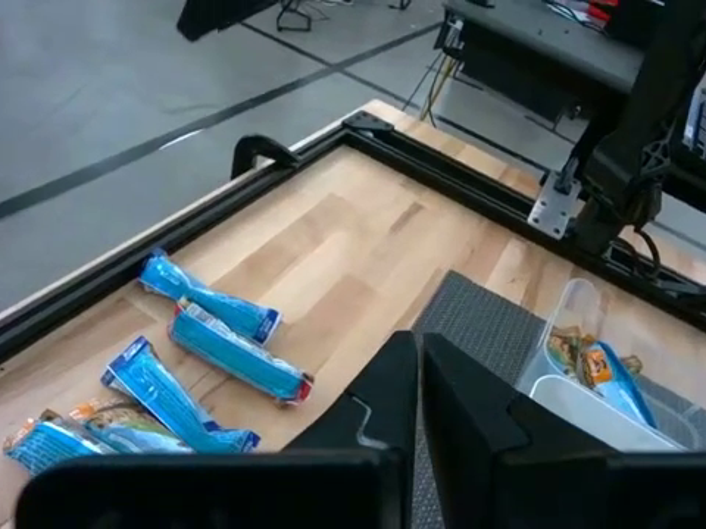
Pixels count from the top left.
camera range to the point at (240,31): 3.032 m
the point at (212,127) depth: 2.192 m
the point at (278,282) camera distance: 0.467 m
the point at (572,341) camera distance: 0.456 m
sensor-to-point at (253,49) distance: 2.883 m
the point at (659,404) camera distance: 0.463 m
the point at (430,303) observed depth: 0.495 m
